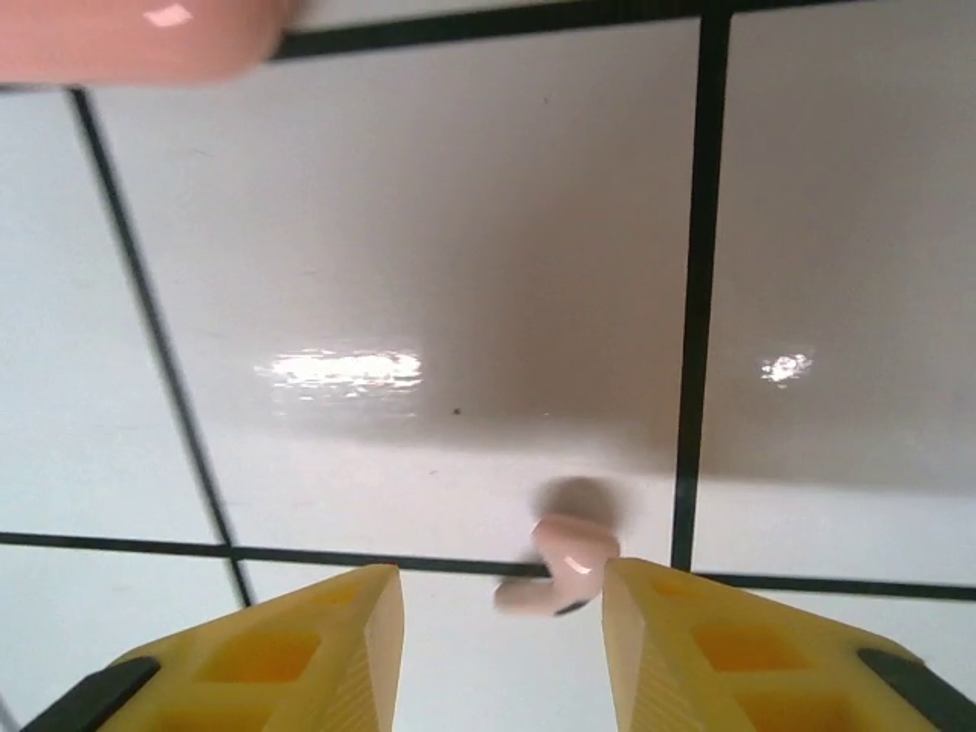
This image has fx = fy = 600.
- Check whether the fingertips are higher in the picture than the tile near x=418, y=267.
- No.
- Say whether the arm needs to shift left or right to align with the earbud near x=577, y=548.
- Right, as far as I can tell.
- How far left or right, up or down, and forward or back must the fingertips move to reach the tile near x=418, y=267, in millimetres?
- Move the gripper 14 mm left, 43 mm up and 30 mm forward.
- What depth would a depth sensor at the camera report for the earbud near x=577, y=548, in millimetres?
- It's 111 mm away.
